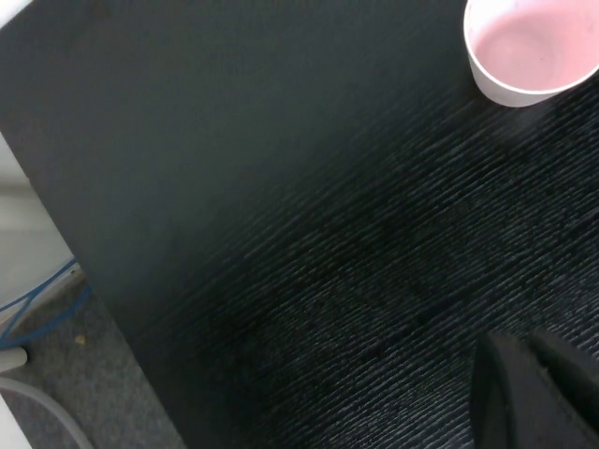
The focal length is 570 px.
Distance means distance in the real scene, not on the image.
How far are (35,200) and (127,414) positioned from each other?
1.606 ft

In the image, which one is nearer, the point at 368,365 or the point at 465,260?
the point at 368,365

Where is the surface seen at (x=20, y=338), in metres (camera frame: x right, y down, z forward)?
(-0.511, 0.196, 1.041)

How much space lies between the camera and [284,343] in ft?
1.328

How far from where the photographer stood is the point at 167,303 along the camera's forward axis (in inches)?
16.82

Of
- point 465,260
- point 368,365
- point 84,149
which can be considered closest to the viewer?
point 368,365

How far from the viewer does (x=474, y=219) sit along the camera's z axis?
380 mm

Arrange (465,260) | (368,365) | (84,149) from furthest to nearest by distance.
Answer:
(84,149) > (465,260) > (368,365)

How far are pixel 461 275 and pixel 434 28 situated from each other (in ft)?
0.558

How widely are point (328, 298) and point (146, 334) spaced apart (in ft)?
0.465

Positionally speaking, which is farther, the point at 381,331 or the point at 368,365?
the point at 381,331

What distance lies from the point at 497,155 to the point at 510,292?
0.297 ft

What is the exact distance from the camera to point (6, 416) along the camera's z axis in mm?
1029

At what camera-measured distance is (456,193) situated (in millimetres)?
384

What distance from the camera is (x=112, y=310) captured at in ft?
1.435

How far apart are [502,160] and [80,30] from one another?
0.338m

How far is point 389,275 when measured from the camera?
0.391 m

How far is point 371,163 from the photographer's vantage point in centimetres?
39.8

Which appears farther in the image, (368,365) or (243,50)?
(243,50)

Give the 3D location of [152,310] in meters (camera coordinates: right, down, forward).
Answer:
(-0.113, 0.060, 0.429)

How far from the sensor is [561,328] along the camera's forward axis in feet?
1.196

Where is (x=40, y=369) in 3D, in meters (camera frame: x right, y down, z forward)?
(-0.469, 0.252, 1.033)

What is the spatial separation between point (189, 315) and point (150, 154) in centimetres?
12.7
